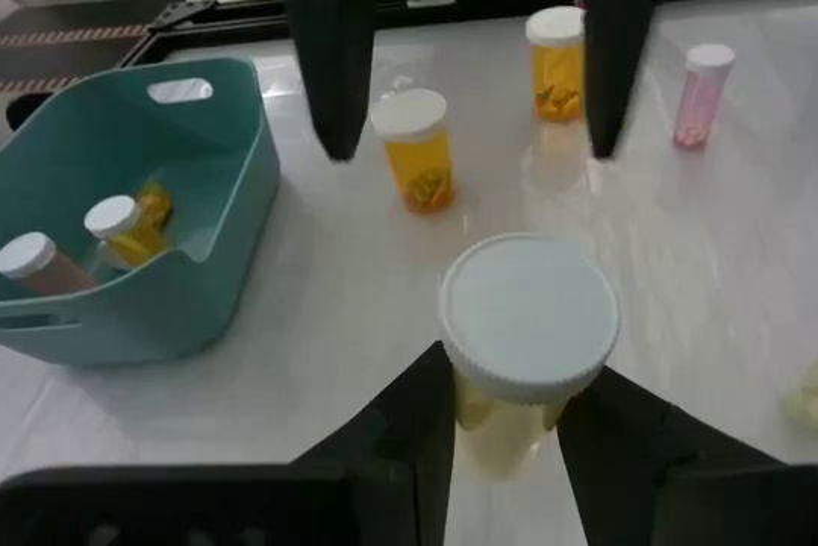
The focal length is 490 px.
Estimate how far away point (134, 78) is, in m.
0.339
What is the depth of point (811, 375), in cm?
21.1
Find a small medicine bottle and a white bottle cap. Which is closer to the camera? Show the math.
Small medicine bottle: at (711, 58), depth ≈ 28.8 cm
White bottle cap: at (28, 252), depth ≈ 25.8 cm
Depths: 25.8 < 28.8
Closer: white bottle cap
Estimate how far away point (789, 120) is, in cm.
34.1
